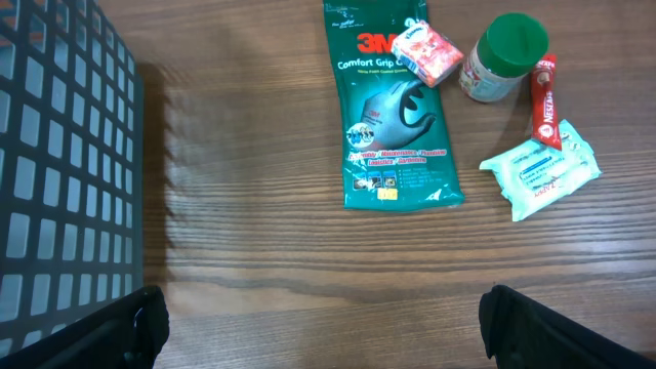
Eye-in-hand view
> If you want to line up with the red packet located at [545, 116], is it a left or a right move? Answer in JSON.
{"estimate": "right"}
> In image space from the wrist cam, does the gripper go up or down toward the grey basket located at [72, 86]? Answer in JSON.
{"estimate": "up"}
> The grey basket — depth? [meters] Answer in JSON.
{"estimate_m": 0.264}
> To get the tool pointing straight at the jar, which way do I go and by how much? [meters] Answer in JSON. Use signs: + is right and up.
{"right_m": 0.191, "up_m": 0.050}
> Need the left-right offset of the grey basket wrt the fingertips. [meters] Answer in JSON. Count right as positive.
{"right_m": -0.206}
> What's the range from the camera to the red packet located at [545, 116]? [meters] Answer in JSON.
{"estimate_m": 0.380}
